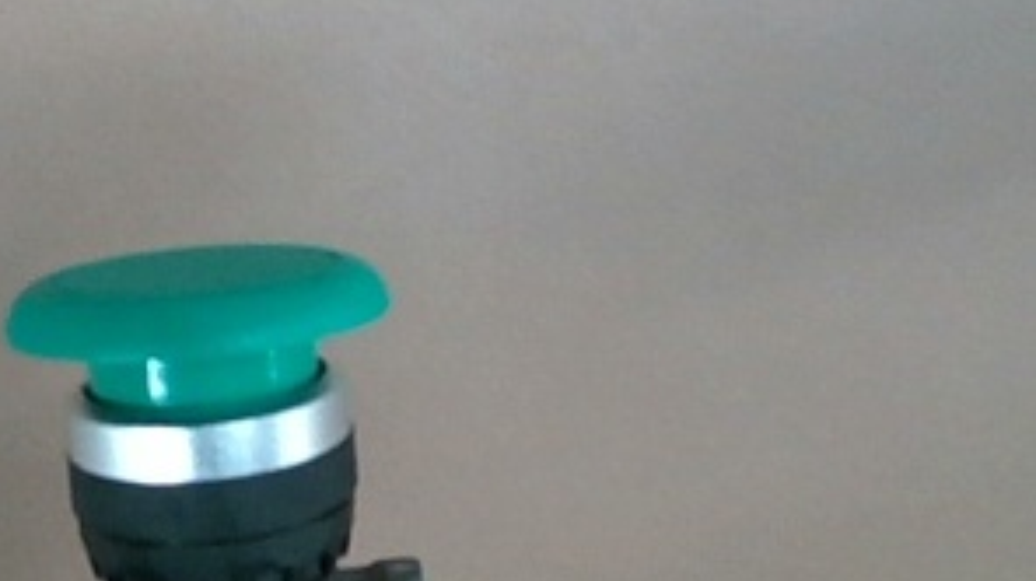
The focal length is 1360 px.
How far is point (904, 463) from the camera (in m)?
0.363
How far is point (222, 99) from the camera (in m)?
0.327
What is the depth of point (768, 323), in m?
0.351
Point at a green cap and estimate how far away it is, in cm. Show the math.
Location: (201, 330)
Edges: (8, 334), (337, 334)
Apparent size = 337 - 8 = 329 px
True size ~ 3.5 cm
Depth = focal length * true size / apparent size = 1360 * 3.5 / 329 = 14.5 cm
